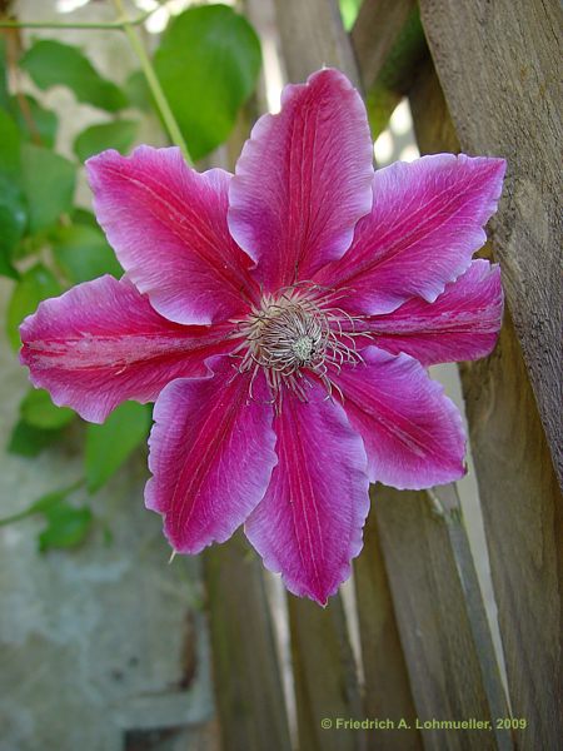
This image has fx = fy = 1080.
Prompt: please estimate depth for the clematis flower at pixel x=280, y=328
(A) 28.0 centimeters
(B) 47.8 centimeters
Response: A

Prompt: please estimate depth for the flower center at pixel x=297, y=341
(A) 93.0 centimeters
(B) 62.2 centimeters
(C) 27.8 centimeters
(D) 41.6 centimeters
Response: C

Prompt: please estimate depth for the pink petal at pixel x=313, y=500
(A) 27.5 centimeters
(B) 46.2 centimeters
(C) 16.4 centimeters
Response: A

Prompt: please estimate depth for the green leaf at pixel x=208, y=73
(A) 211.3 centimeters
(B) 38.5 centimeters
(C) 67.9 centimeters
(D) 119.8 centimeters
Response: B

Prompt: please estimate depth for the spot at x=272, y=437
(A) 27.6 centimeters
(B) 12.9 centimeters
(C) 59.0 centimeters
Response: A

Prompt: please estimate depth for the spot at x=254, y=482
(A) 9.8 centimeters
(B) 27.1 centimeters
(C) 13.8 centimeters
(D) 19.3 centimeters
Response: B

